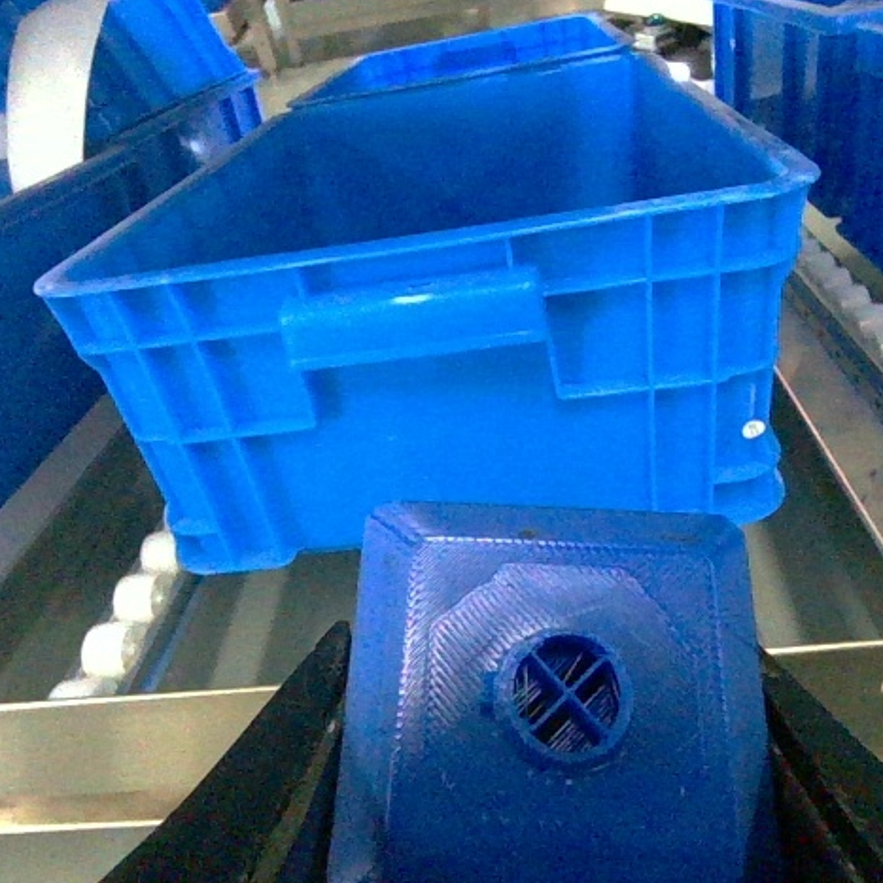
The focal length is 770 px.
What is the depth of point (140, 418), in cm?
34.7
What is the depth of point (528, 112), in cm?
64.8
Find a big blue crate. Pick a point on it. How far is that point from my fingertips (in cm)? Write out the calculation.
Where the fingertips would meet: at (546, 633), depth ≈ 10.0 cm
Big blue crate: at (498, 288), depth ≈ 28.2 cm
Ahead = object depth − fingertip depth = 28.2 − 10.0 = 18.2 cm
Right of the fingertips ≈ -0.2 cm
Down from the fingertips ≈ -8.6 cm
Straight-line distance = √(ahead² + right² + down²) = √(18.2² + (-0.2)² + (-8.6)²) = 20.1 cm
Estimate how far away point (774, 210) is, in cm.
27.8
